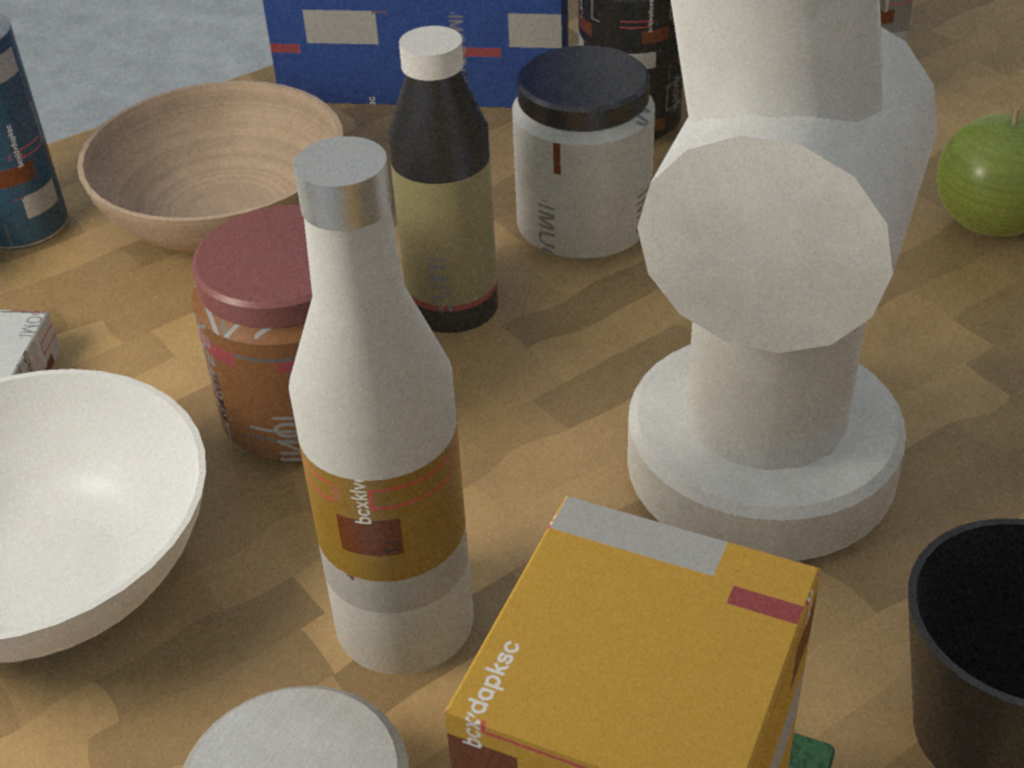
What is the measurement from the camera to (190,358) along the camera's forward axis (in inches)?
28.77

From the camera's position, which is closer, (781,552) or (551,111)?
(781,552)

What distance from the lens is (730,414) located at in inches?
23.23

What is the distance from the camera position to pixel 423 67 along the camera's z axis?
25.41 inches

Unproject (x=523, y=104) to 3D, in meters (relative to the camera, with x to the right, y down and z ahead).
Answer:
(0.006, -0.151, 0.738)

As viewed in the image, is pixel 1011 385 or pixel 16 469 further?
pixel 1011 385

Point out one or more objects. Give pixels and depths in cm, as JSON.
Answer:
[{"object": "bottle", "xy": [377, 425], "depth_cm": 47.8}, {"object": "jar", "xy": [582, 150], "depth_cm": 72.9}]

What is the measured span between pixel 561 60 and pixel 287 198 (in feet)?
0.557

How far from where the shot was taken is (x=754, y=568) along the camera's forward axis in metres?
0.333

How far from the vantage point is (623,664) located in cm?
31.3

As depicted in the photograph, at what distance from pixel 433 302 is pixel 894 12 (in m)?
0.355

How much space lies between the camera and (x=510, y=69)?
35.28 inches

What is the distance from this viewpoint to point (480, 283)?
0.725 metres

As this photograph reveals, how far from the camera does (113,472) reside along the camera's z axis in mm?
646

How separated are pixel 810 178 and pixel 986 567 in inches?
6.73

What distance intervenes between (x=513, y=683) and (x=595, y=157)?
0.465m

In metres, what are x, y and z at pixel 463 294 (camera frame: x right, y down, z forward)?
(-0.026, -0.047, 0.723)

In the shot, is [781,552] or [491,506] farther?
[491,506]
